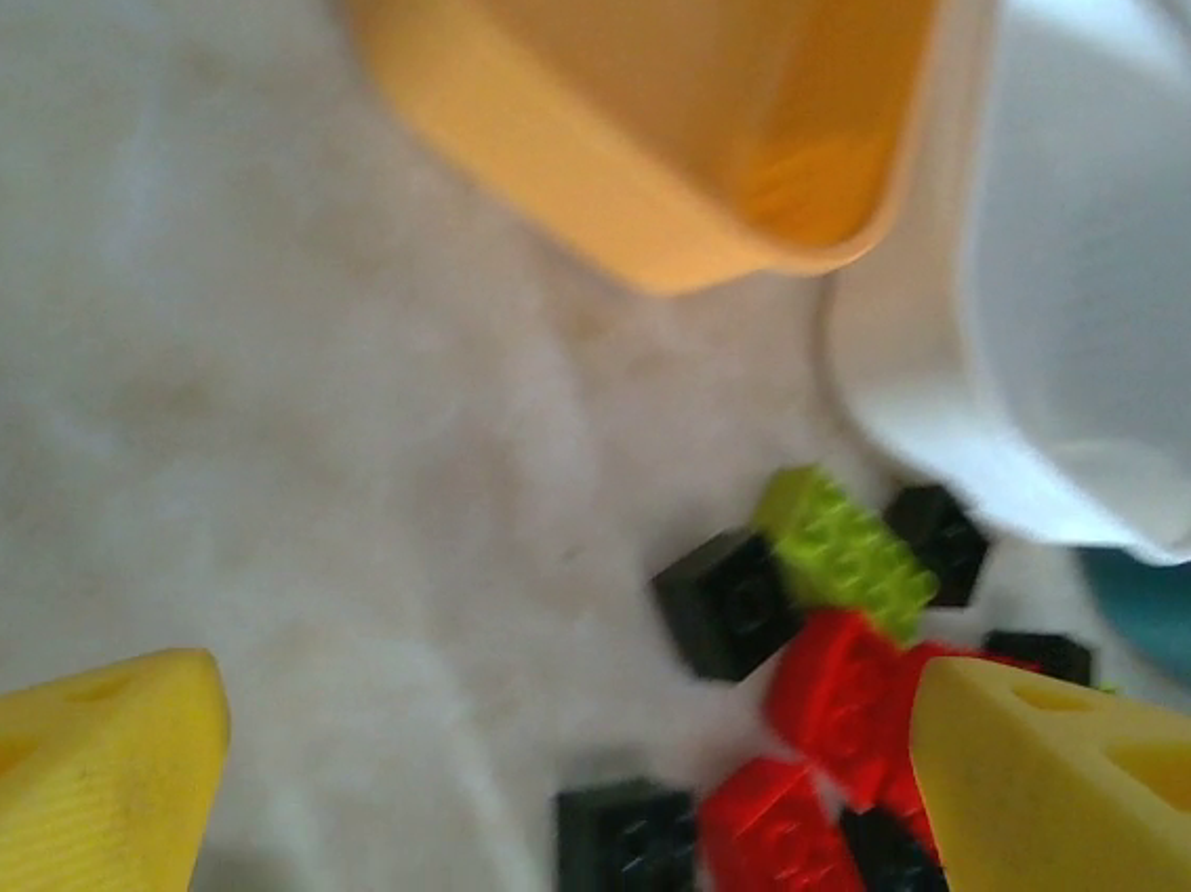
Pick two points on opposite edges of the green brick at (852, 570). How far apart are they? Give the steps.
Actual span ≈ 6.5 cm
Edges: (761, 496), (918, 624)
Apparent span = √((918 − 761)² + (624 − 496)²) = 203 px
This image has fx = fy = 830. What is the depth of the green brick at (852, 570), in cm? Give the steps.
Distance from the camera = focal length × actual span / apparent span = 830 × 6.5 / 203 = 26.6 cm
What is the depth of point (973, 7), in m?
0.293
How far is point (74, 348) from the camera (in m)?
0.176
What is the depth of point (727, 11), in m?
0.301
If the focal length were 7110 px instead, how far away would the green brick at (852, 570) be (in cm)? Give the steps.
Distance from the camera = focal length × actual span / apparent span = 7110 × 6.5 / 203 = 227.7 cm
